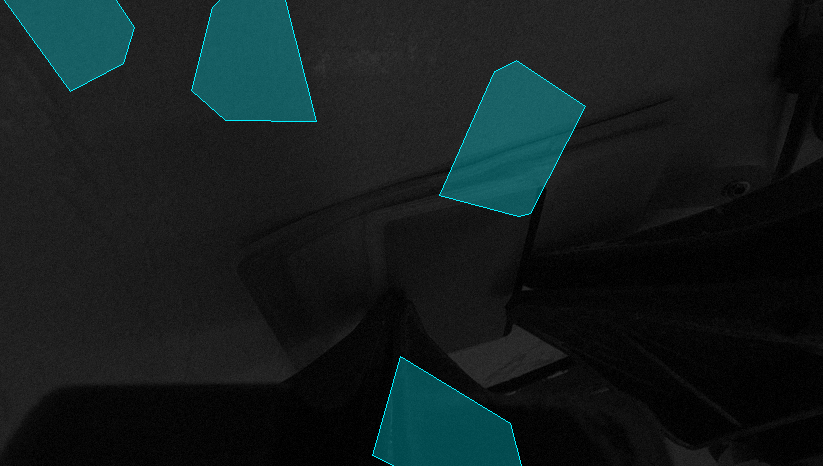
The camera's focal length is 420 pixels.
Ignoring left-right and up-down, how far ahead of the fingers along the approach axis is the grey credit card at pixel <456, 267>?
About 1.0 cm.
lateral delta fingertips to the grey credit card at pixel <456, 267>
Right by 2.2 cm.
